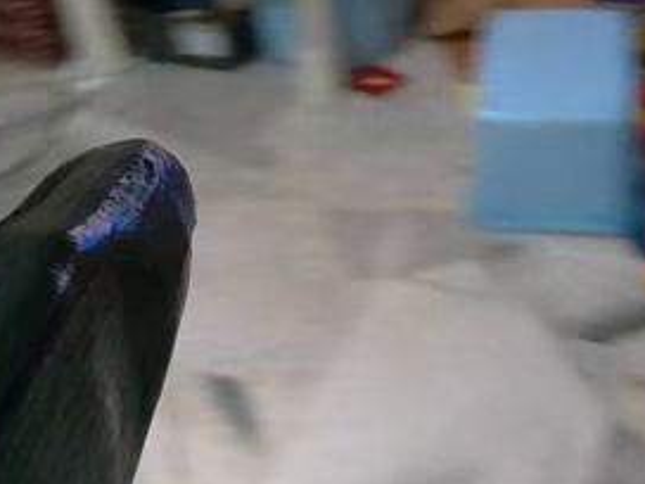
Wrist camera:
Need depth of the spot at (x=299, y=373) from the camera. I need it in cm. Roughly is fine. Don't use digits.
one hundred eleven centimetres
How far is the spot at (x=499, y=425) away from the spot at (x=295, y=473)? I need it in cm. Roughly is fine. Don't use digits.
twenty-one centimetres
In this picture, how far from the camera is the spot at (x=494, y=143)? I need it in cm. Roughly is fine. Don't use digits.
one hundred seventeen centimetres
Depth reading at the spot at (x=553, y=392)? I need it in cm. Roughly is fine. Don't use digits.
one hundred four centimetres
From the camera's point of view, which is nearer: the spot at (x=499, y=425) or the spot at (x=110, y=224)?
the spot at (x=110, y=224)
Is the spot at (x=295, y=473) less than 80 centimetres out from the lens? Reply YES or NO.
NO
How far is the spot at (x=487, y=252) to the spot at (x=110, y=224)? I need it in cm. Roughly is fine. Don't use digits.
one hundred sixteen centimetres
